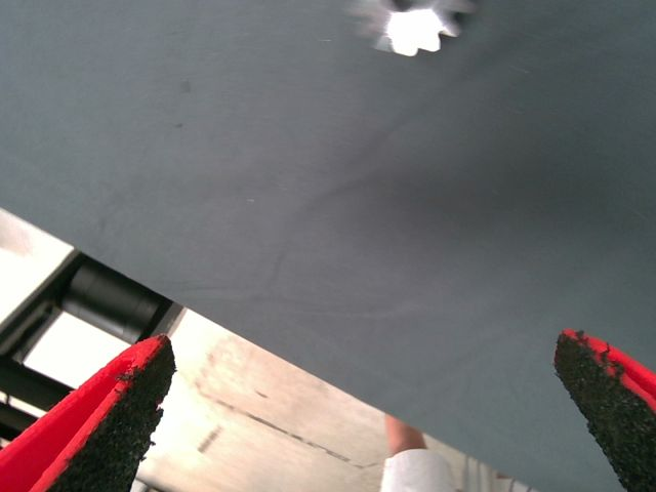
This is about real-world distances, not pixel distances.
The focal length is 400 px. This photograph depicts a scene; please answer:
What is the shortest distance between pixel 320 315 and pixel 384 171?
124 mm

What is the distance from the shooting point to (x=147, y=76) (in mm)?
185

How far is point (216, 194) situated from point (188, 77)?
65 millimetres

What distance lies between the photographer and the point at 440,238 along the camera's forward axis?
0.212 m

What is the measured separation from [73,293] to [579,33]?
62.4 centimetres

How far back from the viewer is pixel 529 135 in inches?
6.51

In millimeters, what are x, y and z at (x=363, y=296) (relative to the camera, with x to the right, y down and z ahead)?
(22, 28, 257)

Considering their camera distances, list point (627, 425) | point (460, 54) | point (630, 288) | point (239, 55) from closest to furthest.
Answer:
point (627, 425) → point (460, 54) → point (239, 55) → point (630, 288)

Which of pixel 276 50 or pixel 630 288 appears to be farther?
pixel 630 288

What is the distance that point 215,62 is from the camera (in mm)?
176

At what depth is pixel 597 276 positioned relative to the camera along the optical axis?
0.204 metres

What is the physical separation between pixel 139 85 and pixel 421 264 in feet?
0.568

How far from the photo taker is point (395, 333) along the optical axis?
0.272 m

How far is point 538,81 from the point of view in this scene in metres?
0.151

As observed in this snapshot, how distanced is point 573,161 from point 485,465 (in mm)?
306

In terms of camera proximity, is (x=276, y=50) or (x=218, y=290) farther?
(x=218, y=290)

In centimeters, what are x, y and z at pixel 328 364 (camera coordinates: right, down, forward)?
(-0.1, 8.8, 31.3)

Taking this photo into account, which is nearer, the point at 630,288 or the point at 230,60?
the point at 230,60

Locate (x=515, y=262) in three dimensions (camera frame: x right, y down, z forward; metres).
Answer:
(0.099, 0.005, 0.211)

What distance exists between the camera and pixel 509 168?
17.7 centimetres

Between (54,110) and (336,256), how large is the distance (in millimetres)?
173

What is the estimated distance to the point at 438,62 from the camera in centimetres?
15.5

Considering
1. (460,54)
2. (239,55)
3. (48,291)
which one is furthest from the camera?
(48,291)
